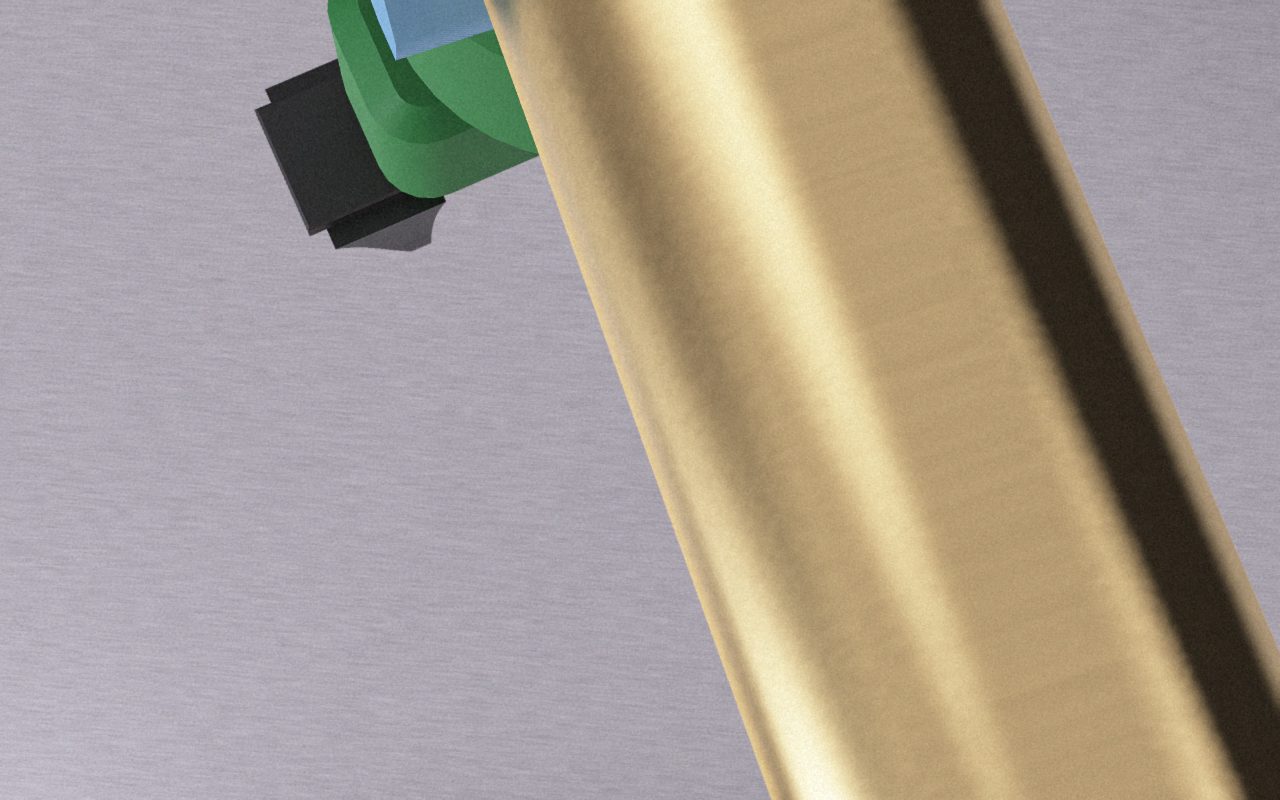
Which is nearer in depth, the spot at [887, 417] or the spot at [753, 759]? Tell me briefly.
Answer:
Should be the spot at [887, 417].
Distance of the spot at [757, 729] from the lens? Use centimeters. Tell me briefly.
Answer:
About 34.0 cm.
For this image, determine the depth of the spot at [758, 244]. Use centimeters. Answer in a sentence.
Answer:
I'd estimate 33.7 cm.
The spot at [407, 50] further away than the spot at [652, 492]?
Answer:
Nope
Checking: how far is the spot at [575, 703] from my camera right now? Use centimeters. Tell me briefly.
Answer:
188.6 cm from the camera.
